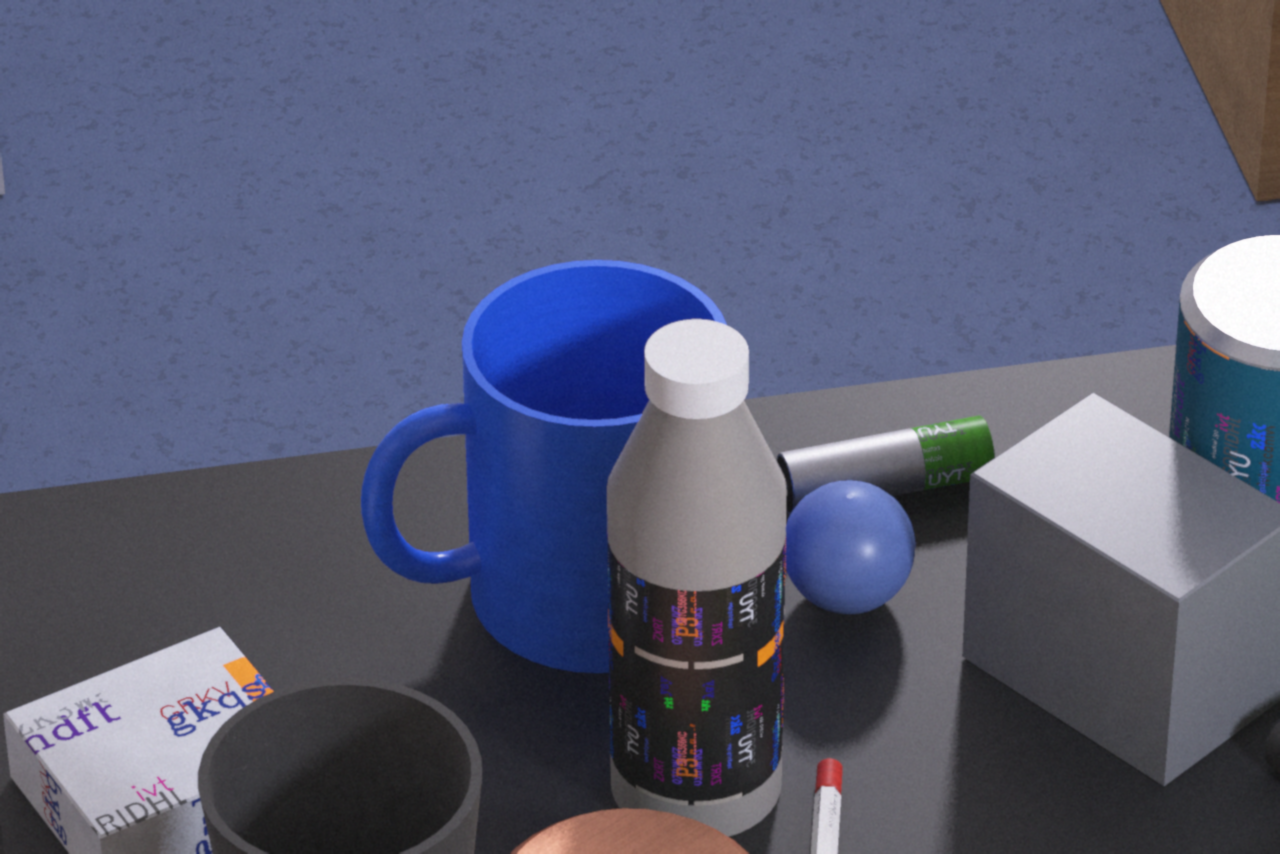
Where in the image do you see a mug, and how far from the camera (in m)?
(536, 458), 1.563 m

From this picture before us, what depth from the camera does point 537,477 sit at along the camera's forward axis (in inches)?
61.71

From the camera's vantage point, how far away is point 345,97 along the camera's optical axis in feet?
11.261

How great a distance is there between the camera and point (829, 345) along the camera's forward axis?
10.563 feet

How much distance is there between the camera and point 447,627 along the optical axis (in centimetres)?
163.1

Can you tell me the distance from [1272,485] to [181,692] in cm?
34.4

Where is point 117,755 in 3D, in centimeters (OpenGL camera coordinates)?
(-15.9, -10.0, -154.4)

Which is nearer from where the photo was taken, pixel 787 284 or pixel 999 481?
pixel 999 481

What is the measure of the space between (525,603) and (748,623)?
0.122 meters

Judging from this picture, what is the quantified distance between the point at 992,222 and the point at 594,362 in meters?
1.705

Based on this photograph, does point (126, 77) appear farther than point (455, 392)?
Yes

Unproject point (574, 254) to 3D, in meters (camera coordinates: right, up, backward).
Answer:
(-0.043, 0.112, -3.295)

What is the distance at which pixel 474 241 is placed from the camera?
10.848 ft

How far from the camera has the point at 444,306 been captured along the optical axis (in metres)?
3.253

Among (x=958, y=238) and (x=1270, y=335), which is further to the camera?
(x=958, y=238)

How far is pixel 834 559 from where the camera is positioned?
5.271 ft

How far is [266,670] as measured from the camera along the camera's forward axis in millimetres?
1615

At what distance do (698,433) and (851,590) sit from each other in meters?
0.160
